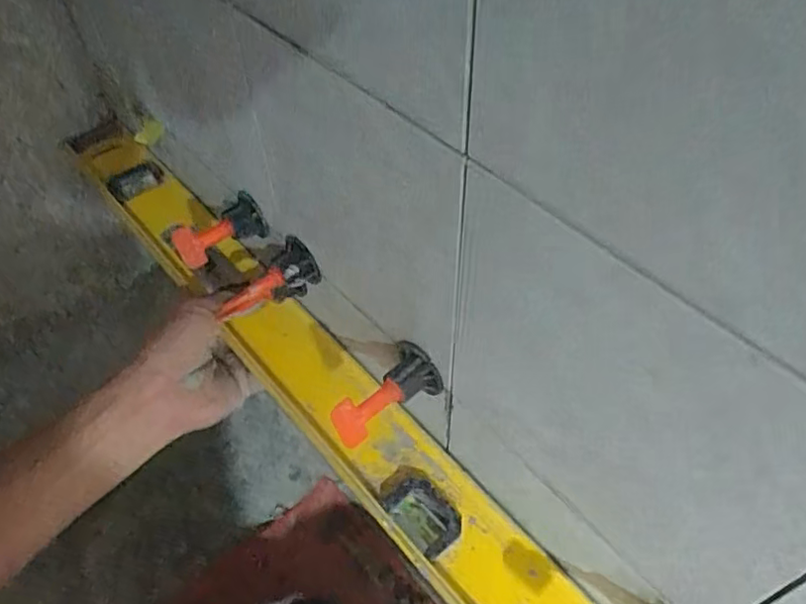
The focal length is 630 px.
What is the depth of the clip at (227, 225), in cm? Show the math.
Edges: (178, 255), (260, 209)
Physical size: about 6.2 cm
Size in pixels = sqrt((260 - 178)^2 + (255 - 209)^2) = 94 px
Distance from the camera = focal length * physical size / size in pixels = 630 * 6.2 / 94 = 41.6 cm
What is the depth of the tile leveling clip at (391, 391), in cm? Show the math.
Edges: (332, 423), (431, 360)
Physical size: about 5.9 cm
Size in pixels = sqrt((431 - 332)^2 + (423 - 360)^2) = 117 px
Distance from the camera = focal length * physical size / size in pixels = 630 * 5.9 / 117 = 31.8 cm
